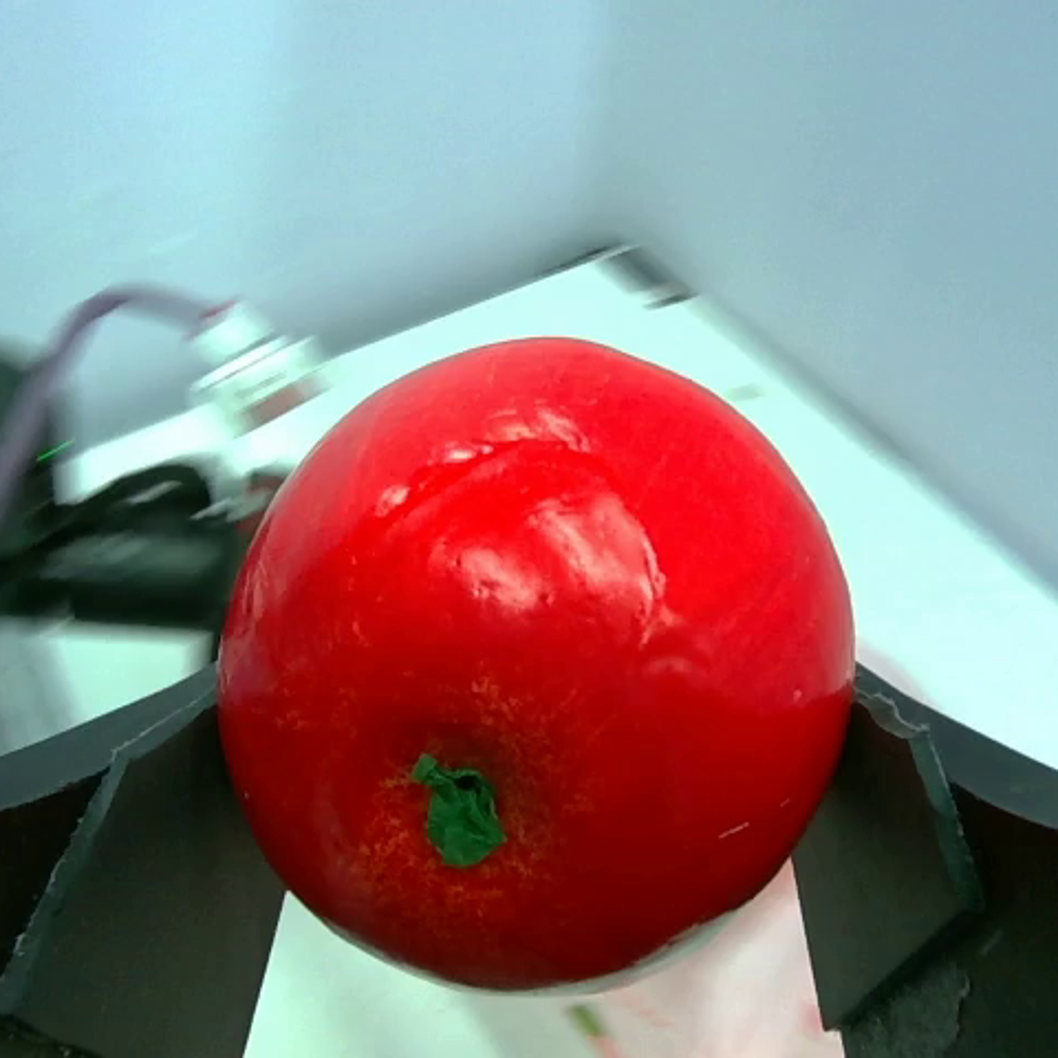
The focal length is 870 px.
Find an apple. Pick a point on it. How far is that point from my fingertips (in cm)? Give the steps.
Where the fingertips would meet: at (550, 638), depth ≈ 14.9 cm
Apple: at (538, 649), depth ≈ 8.1 cm
Forward = object depth - fingertip depth = 8.1 - 14.9 = -6.8 cm
Right of the fingertips ≈ 0.2 cm
Down from the fingertips ≈ -0.7 cm
Straight-line distance = √(forward² + right² + down²) = √((-6.8)² + 0.2² + (-0.7)²) = 6.8 cm
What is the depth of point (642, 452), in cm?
9.0
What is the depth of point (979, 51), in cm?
61.4
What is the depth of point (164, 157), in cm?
69.1
